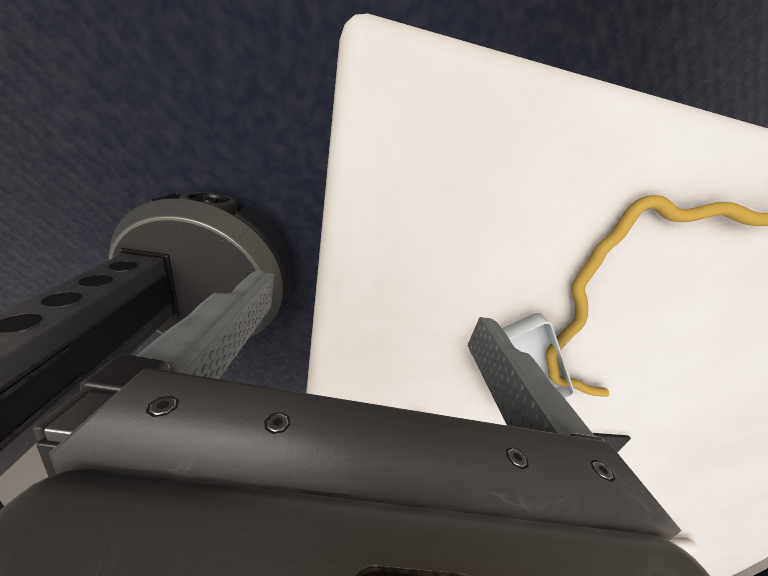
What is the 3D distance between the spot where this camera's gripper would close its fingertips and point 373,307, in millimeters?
244

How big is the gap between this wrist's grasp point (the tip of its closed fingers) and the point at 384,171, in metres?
0.21

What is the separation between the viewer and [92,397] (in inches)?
2.37

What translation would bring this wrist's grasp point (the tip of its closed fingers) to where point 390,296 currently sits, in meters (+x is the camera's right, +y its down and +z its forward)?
(0.013, -0.001, 0.237)

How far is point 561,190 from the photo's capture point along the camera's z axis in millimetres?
335

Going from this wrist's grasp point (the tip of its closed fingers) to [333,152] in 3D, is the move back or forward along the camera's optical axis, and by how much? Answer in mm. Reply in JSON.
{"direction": "forward", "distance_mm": 156}

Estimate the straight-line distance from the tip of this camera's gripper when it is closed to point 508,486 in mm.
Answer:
105

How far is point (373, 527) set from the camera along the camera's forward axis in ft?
0.14

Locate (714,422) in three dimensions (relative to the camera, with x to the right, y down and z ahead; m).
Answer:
(0.691, 0.281, 0.585)

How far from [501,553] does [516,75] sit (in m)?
0.36

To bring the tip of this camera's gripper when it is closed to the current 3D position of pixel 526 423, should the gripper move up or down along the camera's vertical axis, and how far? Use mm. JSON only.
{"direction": "down", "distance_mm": 36}

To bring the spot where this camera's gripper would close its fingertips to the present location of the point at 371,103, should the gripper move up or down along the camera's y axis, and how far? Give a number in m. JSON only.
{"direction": "up", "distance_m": 0.198}

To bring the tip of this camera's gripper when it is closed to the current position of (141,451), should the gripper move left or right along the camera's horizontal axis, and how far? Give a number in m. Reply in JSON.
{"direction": "left", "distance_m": 0.035}

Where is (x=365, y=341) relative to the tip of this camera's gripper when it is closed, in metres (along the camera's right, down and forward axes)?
(-0.024, 0.068, 0.271)

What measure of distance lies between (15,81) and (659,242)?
5.405ft

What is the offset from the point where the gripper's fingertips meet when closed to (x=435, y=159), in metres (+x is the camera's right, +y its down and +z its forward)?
(0.061, -0.155, 0.157)

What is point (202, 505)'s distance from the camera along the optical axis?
0.129ft

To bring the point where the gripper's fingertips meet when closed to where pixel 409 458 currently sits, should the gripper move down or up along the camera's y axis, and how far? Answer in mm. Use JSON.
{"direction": "down", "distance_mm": 20}

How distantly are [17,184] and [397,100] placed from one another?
4.817ft

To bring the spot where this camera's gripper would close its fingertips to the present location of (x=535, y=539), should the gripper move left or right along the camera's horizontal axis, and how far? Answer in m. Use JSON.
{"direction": "right", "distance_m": 0.028}
